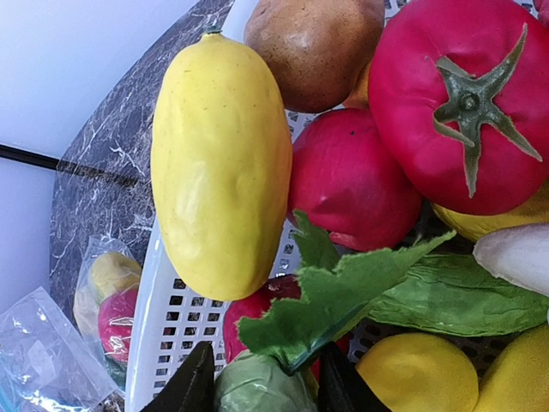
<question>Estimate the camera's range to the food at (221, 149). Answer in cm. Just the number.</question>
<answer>9.0</answer>
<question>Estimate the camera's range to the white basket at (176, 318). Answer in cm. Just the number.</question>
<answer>16.0</answer>
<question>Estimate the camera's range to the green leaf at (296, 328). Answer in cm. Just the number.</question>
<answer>7.7</answer>
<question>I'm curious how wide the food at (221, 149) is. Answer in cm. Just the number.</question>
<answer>5.5</answer>
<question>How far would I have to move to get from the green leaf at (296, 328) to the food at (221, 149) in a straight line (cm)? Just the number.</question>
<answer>5.8</answer>
